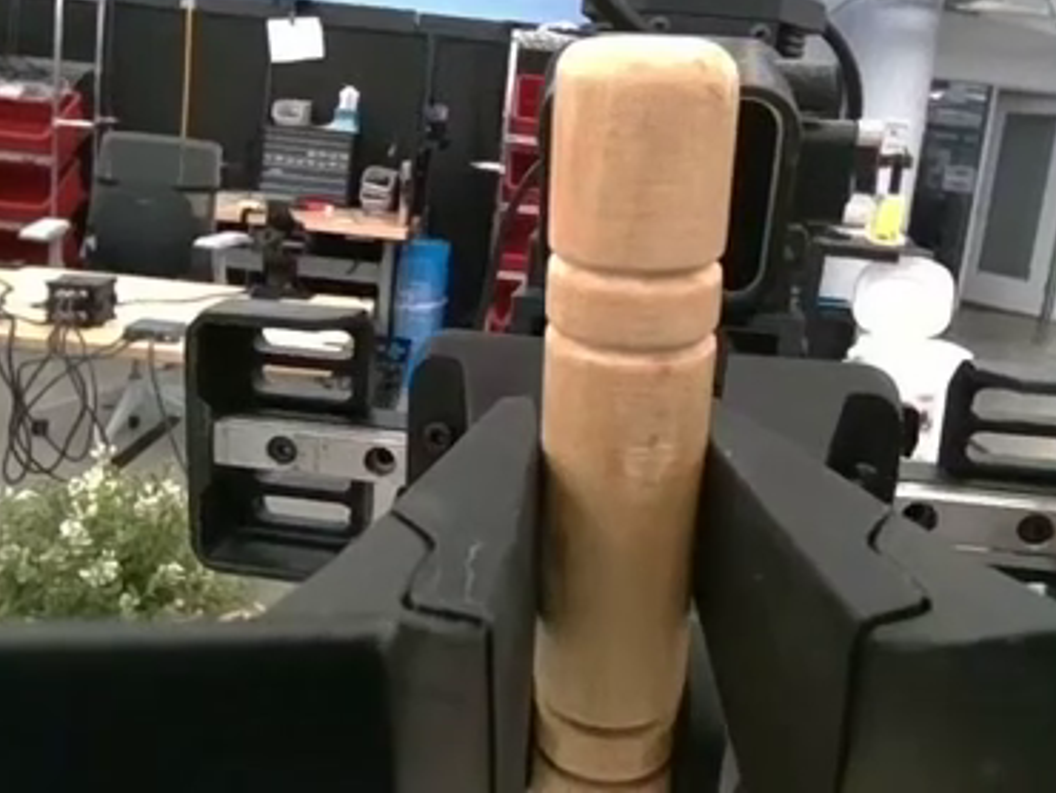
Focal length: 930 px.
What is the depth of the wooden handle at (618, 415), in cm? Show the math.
True size ≈ 1.6 cm
Opposite edges: (541, 412), (710, 419)
Apparent size = √((710 - 541)² + (419 - 412)²) = 169 px
Distance = focal length · true size / apparent size = 930 · 1.6 / 169 = 8.8 cm
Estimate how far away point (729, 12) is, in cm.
22.6
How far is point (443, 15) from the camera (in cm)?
509.8
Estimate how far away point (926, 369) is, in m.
3.756
